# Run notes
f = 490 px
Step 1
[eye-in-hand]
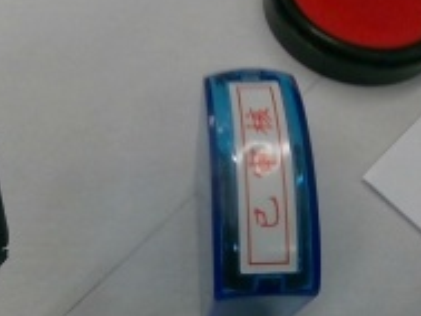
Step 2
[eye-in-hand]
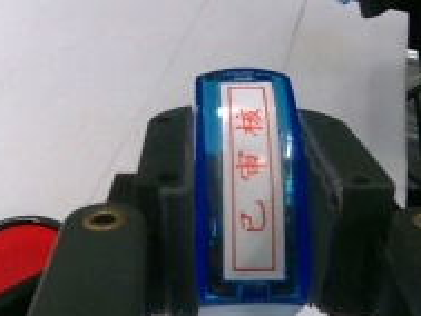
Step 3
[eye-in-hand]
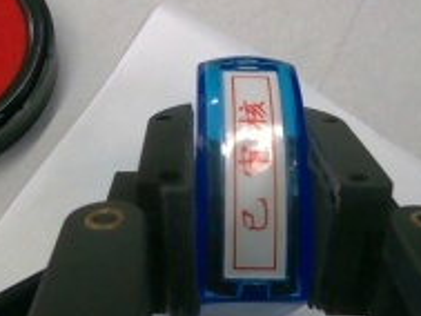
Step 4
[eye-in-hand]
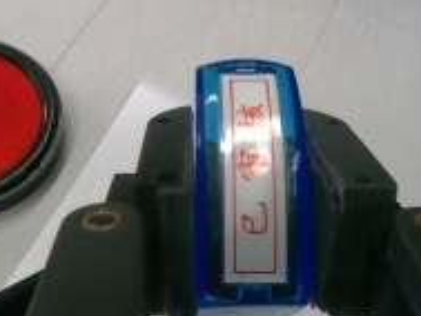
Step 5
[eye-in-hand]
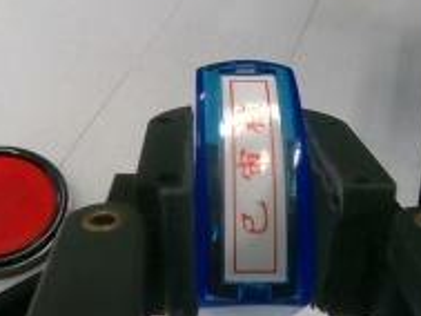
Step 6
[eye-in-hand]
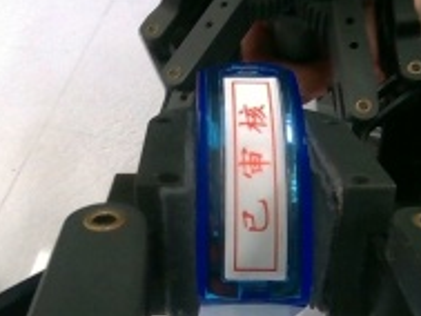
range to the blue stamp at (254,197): 0.10 m
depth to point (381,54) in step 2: 0.46 m
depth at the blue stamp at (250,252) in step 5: 0.10 m
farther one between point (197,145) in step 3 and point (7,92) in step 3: point (7,92) in step 3
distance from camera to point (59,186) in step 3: 0.13 m
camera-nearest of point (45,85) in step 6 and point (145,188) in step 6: point (145,188) in step 6
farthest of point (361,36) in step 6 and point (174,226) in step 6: point (361,36) in step 6
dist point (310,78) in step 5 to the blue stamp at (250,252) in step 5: 0.27 m
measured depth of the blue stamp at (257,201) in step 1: 0.09 m
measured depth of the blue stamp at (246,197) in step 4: 0.10 m
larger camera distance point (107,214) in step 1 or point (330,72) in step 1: point (330,72) in step 1
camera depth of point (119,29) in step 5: 0.34 m
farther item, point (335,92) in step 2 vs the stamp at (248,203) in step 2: point (335,92) in step 2
